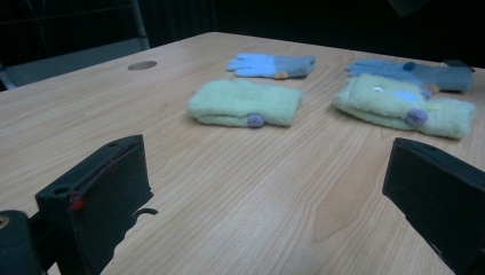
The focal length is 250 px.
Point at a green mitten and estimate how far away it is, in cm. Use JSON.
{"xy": [238, 103], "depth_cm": 24.9}
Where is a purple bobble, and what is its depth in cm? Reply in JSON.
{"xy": [416, 117], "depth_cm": 21.5}
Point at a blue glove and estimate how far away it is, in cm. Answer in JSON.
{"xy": [252, 65], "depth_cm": 37.1}
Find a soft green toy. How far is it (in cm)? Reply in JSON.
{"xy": [382, 100], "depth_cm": 23.1}
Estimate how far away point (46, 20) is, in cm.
137.6
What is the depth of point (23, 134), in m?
0.259
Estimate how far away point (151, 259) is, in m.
0.138
